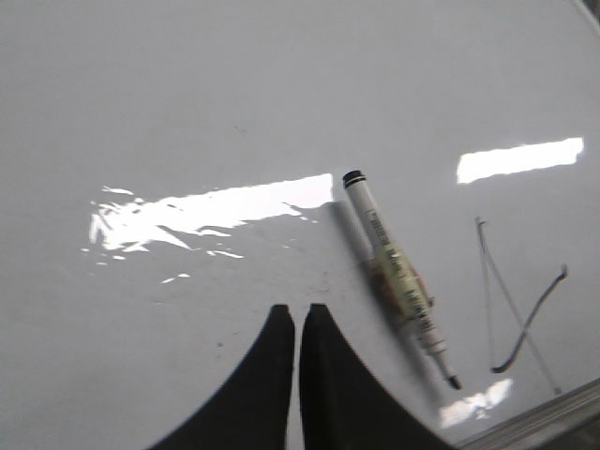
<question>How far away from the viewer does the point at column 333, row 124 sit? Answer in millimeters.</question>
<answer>317 millimeters</answer>
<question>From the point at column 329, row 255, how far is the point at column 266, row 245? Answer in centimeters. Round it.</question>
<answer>4 centimeters</answer>
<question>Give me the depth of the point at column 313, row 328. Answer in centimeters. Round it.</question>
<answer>10 centimeters</answer>
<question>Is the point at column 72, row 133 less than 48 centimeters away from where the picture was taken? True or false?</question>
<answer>true</answer>
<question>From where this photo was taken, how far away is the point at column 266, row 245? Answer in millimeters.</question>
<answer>260 millimeters</answer>
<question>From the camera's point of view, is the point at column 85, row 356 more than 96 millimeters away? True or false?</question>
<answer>true</answer>
